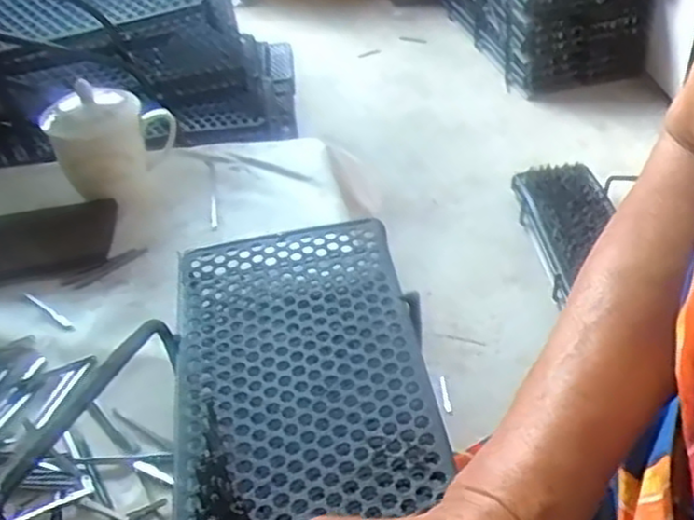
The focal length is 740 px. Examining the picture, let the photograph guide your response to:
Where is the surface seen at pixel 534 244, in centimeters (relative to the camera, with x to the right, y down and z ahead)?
(36.8, -3.0, 144.7)

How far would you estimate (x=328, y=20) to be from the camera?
8.441 ft

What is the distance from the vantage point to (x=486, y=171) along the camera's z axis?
1.691 metres

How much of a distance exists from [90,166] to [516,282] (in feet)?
3.007

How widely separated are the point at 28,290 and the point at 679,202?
0.513 meters

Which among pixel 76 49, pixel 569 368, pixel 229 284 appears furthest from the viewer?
pixel 76 49

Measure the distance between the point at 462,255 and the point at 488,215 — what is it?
14.2 cm

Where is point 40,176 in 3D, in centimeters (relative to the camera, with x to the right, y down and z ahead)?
(-31.8, -8.7, 76.7)

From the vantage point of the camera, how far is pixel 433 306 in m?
1.351

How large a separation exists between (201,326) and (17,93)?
1.455 ft

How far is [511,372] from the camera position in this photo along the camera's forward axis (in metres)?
1.223

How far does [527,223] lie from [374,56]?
1020 millimetres

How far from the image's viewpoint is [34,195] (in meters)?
0.766

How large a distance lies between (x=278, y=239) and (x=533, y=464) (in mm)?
292

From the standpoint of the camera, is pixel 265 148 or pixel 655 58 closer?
pixel 265 148

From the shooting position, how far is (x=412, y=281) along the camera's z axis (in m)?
1.407

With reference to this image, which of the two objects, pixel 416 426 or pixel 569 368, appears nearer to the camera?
pixel 569 368

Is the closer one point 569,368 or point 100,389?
point 569,368

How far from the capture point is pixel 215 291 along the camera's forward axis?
1.649 feet

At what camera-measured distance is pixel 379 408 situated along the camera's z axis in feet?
1.358

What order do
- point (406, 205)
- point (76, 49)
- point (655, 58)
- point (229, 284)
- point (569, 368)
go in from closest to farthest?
point (569, 368), point (229, 284), point (76, 49), point (406, 205), point (655, 58)

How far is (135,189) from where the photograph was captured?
69.4cm

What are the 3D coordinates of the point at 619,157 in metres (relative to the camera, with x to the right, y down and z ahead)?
(0.648, -0.243, 1.757)
